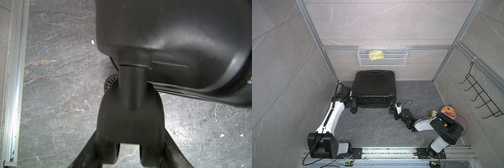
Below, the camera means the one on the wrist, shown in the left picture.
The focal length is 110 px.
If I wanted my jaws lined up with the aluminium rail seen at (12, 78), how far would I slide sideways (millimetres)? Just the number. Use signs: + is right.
-287
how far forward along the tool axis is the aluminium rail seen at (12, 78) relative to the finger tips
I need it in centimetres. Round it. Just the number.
16
